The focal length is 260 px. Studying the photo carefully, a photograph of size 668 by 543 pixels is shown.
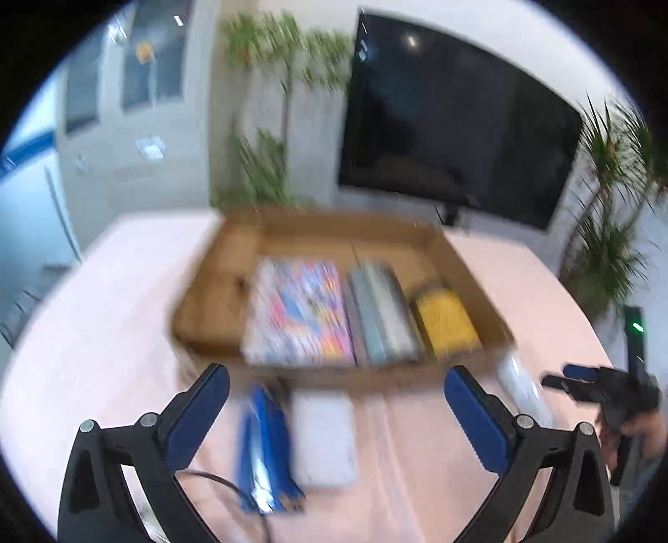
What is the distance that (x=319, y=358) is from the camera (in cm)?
28.3

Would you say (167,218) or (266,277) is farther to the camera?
(167,218)

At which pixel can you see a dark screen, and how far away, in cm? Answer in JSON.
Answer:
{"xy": [451, 125], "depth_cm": 71.9}

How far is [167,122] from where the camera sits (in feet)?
1.88

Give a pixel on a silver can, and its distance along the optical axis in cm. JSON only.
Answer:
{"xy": [382, 313], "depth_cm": 32.1}

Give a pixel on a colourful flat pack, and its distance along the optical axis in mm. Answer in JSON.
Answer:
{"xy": [301, 313], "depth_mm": 336}

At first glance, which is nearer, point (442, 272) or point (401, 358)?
point (401, 358)

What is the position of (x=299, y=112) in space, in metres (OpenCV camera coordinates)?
(-0.153, -0.721, 0.913)

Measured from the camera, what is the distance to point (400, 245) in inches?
22.29

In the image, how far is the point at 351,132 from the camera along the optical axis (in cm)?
76.8

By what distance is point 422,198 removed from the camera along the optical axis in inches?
35.60

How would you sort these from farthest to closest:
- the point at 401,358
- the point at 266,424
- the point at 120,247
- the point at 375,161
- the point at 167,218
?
the point at 375,161 → the point at 167,218 → the point at 120,247 → the point at 401,358 → the point at 266,424

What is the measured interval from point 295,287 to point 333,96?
0.92m

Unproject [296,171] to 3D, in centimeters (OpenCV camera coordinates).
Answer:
(-17.5, -50.4, 108.9)

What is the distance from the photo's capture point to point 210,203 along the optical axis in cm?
76.6

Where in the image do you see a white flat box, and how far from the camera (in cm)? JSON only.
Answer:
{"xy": [323, 438], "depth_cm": 22.6}

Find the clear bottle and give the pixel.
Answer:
(521, 388)

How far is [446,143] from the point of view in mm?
763

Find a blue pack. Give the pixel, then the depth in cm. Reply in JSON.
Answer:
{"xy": [262, 447], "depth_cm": 19.2}

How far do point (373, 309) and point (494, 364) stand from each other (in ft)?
0.67

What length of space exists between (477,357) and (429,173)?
0.77 metres

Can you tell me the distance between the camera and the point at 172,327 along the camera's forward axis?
0.25 m

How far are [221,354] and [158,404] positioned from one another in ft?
0.40
